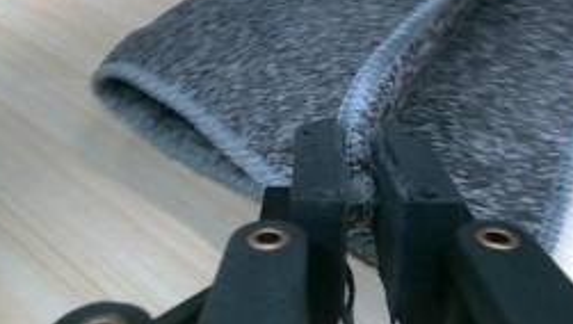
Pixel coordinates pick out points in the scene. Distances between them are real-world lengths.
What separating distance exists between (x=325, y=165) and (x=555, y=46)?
0.125m

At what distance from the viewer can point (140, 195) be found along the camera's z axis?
0.164 metres

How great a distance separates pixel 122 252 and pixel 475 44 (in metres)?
0.136

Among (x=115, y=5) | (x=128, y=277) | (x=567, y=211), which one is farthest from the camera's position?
(x=115, y=5)

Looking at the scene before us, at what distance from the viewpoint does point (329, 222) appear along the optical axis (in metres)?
0.076

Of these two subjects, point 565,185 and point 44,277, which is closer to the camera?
point 565,185

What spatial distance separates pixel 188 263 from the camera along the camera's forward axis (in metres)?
0.148

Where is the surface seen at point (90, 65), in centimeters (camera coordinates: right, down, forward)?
(-8.0, -4.0, 20.4)

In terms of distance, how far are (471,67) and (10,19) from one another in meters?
0.205

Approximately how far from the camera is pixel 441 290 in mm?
75

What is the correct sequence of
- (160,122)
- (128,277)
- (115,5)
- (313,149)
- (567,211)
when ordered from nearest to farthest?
(313,149) < (567,211) < (128,277) < (160,122) < (115,5)

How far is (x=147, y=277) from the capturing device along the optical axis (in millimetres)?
148

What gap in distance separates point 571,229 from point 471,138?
0.115 ft

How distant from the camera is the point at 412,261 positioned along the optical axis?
0.076 m

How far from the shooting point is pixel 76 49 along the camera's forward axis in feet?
0.695

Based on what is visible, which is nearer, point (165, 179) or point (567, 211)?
point (567, 211)

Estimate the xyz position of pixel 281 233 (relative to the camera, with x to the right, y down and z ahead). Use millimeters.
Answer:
(-1, 10, 72)

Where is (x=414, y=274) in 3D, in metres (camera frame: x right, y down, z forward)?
(0.020, 0.017, 0.076)

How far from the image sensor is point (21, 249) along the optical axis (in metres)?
0.160

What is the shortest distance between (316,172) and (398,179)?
0.54 inches

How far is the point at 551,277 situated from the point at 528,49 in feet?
0.424

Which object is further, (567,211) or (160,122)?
(160,122)

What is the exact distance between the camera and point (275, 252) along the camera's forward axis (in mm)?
69
